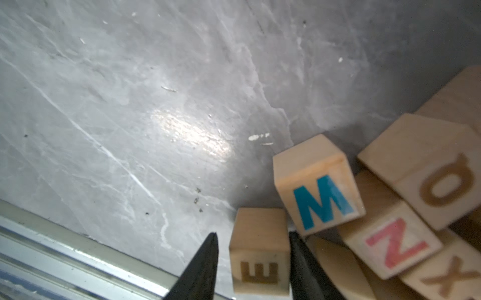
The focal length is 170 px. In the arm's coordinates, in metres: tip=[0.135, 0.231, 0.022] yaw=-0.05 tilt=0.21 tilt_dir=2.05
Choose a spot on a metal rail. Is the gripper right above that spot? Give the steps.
Metal rail: at (52, 246)
Spot straight below the gripper: (246, 242)
Gap right in the image ~ -0.155 m
Gap up in the image ~ -0.034 m
Image right, in the arm's axes = (cos(yaw), sin(yaw)) = (cos(-0.05), sin(-0.05)) = (0.999, -0.050)
Image up, in the arm's axes = (-sin(yaw), cos(yaw)) = (0.050, 0.999)
Move = gap right * image right + gap up * image up = -0.155 * (0.999, -0.050) + (-0.034) * (0.050, 0.999) = (-0.157, -0.026) m
Goal = tip + move = (0.135, 0.231) + (-0.157, -0.026) = (-0.022, 0.205) m
Length of the move = sqrt((-0.157)**2 + (-0.026)**2) = 0.159 m
Lined up (within 0.02 m)? 0.159 >= 0.02, so no
